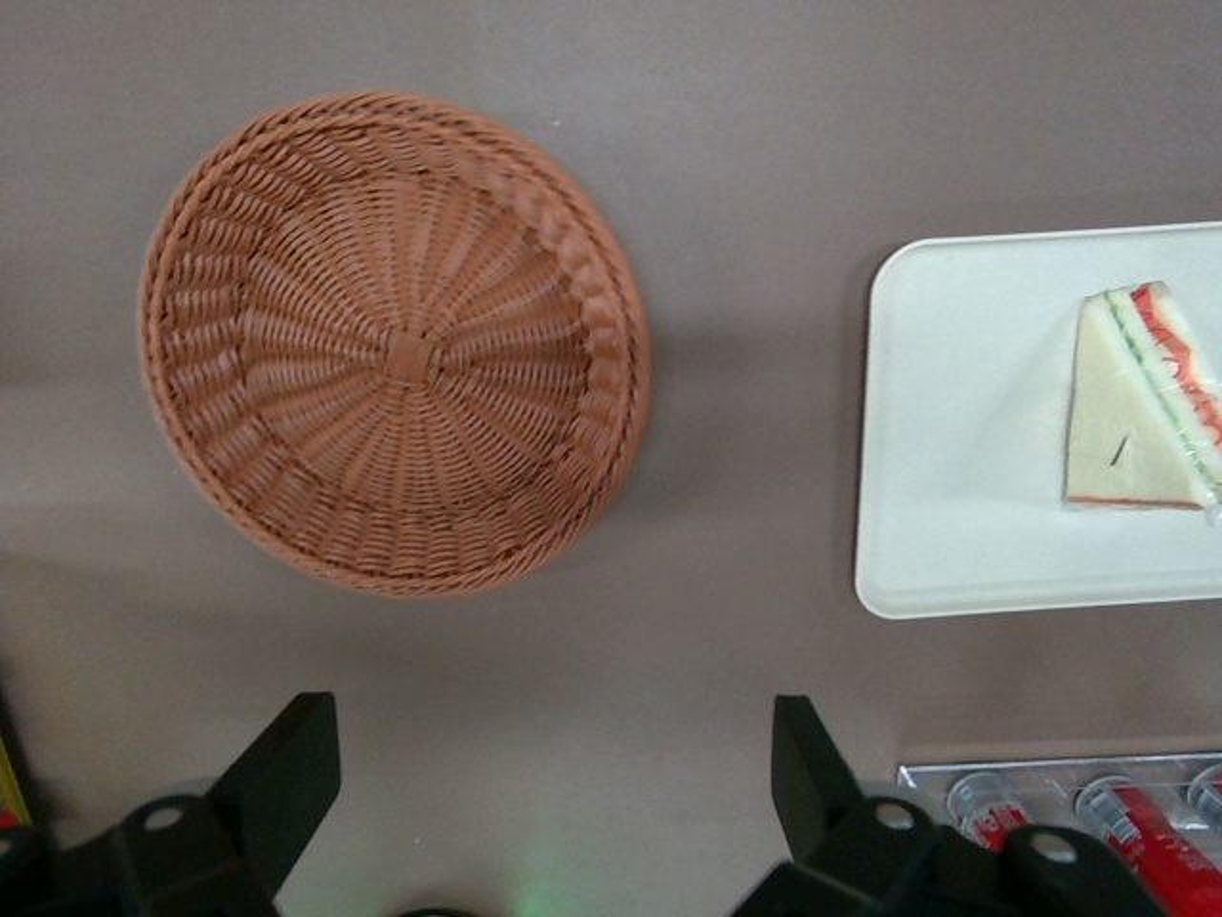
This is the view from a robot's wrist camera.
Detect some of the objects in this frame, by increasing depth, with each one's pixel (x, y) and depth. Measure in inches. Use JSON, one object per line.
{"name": "brown wicker basket", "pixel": [390, 339], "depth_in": 18.1}
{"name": "white rectangular tray", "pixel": [972, 341], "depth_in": 18.9}
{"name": "red soda can", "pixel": [1182, 879], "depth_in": 19.9}
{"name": "red soda can", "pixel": [984, 807], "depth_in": 22.5}

